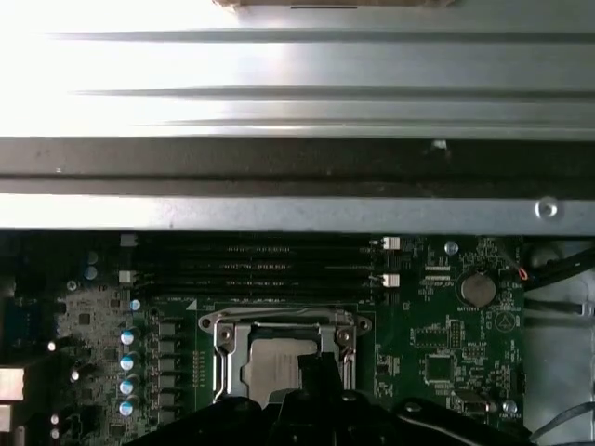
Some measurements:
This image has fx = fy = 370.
Is the spot at pixel x=117, y=109 nearer than 20 centimeters to the camera or not? (Y/N)

N

distance from camera to the spot at pixel x=240, y=413? Give it in centimetres. No need to be exact.

approximately 10 centimeters

Checking: how far is the spot at pixel x=308, y=298 from my camera right now? Give it in centimetres. No need to be exact.

approximately 22 centimeters

Based on this photo, what's the distance between the spot at pixel x=117, y=109 and the socket at x=283, y=358? Give it in centimetres. No need to be exact.

approximately 20 centimeters

How far off is the socket at x=283, y=358 from whoever took this picture? Give it in centimetres. No need to be exact.

approximately 21 centimeters

What distance is the spot at pixel x=133, y=336 from the camera at? Give it in centimetres. No need to be exact.

approximately 21 centimeters

